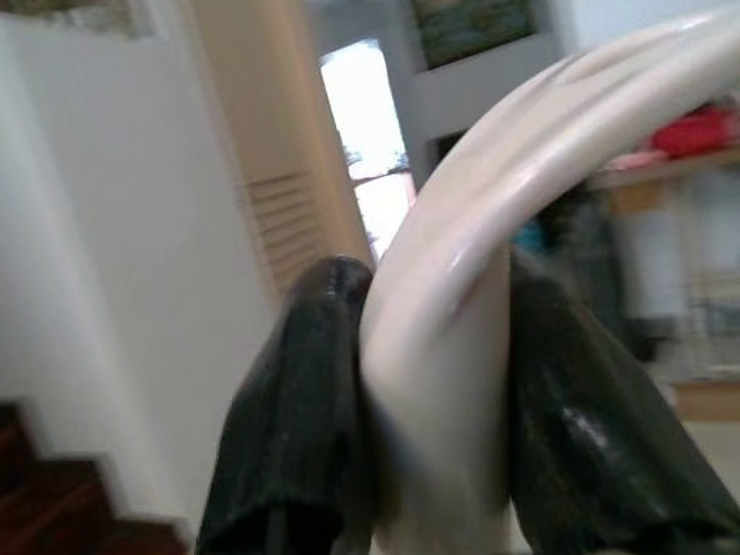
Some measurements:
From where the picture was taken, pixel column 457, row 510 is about 7 cm away.
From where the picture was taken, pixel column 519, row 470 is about 6 cm away.
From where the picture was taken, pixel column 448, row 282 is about 6 cm away.
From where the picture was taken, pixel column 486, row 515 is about 7 cm away.
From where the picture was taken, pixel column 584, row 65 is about 7 cm away.
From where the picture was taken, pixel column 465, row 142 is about 7 cm away.
